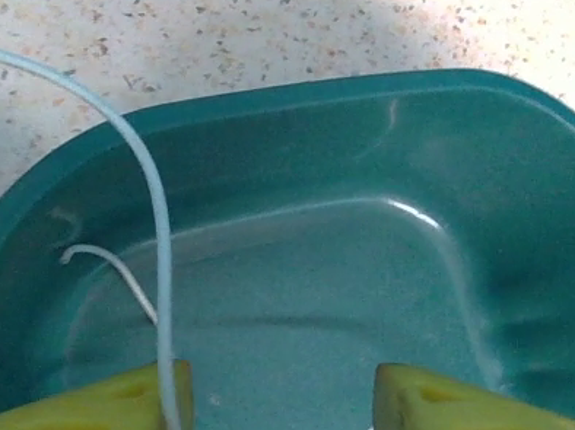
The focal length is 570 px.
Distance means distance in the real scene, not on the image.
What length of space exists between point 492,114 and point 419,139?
2.0 centimetres

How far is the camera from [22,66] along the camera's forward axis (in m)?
0.161

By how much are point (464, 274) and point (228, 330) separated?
0.081 m

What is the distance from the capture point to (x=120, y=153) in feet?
0.354

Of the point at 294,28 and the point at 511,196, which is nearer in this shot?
the point at 511,196

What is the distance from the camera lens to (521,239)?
17.1 cm

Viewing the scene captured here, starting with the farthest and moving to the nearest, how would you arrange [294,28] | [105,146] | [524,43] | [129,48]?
[524,43]
[294,28]
[129,48]
[105,146]

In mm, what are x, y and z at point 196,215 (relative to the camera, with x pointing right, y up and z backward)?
(-26, 0, -161)

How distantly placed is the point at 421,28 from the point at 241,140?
0.415 ft

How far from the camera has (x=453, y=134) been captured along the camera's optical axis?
149 millimetres

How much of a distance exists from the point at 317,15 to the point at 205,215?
0.091 meters

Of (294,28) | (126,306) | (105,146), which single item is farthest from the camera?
(294,28)

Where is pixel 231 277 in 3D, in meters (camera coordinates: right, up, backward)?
(-0.016, -0.018, -0.167)

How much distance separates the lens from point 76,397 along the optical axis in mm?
77

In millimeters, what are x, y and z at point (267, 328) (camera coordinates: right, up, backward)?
(-6, -33, -168)

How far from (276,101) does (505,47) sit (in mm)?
154

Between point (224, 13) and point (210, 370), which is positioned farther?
point (224, 13)

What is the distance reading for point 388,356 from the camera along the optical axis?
180mm

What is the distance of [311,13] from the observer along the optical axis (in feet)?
0.670

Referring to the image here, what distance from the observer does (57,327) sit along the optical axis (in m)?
0.146

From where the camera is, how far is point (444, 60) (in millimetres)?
220

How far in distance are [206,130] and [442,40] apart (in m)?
0.142

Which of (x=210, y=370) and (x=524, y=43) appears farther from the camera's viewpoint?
(x=524, y=43)
